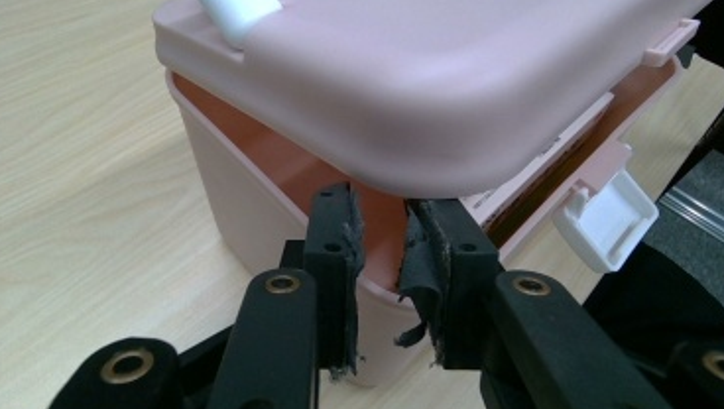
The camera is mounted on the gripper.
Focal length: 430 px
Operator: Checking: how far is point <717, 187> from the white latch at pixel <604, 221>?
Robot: 1.366 m.
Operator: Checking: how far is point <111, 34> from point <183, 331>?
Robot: 0.307 m.
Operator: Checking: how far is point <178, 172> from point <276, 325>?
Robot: 0.273 m.
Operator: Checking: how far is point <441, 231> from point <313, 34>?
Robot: 0.058 m.
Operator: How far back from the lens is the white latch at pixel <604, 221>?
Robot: 0.181 m.
